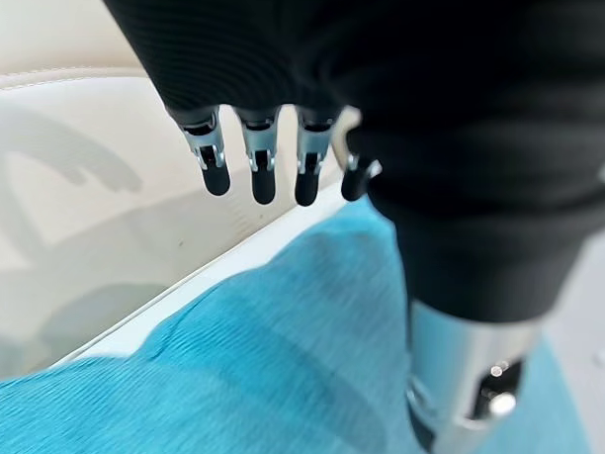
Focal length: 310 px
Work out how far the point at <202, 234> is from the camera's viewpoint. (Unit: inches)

10.9 inches

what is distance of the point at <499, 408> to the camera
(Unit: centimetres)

7.2 centimetres

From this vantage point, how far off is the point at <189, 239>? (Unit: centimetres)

26.9 centimetres

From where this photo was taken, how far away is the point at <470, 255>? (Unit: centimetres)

5.7 centimetres

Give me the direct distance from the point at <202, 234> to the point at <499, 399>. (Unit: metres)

0.249 metres

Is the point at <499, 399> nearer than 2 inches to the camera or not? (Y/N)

N

